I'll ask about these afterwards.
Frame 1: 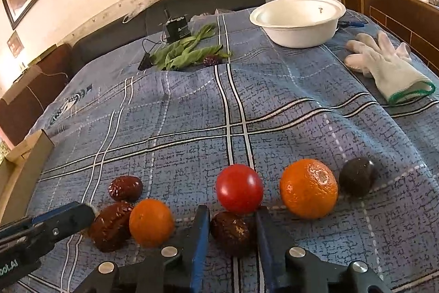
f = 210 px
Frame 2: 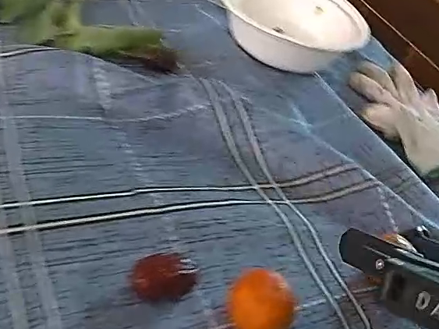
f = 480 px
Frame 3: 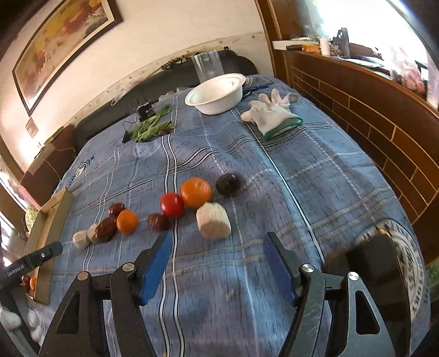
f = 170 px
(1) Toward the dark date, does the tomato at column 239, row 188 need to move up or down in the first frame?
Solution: down
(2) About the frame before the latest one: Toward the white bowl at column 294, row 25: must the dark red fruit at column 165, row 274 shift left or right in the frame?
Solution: right
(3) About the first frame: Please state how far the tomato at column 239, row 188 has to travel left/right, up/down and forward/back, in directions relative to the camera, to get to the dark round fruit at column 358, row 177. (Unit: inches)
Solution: right by 2.9 in, then up by 0.2 in, then back by 0.2 in
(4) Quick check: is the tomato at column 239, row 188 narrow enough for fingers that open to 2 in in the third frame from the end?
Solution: yes
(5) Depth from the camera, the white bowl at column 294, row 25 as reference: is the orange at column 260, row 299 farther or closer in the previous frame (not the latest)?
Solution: closer
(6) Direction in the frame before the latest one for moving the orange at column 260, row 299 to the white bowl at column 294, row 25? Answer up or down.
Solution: up
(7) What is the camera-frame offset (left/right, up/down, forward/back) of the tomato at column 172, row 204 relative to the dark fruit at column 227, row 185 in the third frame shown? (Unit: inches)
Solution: left by 2.4 in, then down by 0.9 in, then back by 0.2 in
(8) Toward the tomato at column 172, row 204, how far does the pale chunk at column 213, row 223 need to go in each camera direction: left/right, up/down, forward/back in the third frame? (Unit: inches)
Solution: left by 1.8 in, then up by 0.6 in, then forward by 1.3 in
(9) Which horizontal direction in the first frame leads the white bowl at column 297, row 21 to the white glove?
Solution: right
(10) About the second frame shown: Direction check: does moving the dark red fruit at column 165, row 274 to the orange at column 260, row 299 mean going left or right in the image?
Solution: right
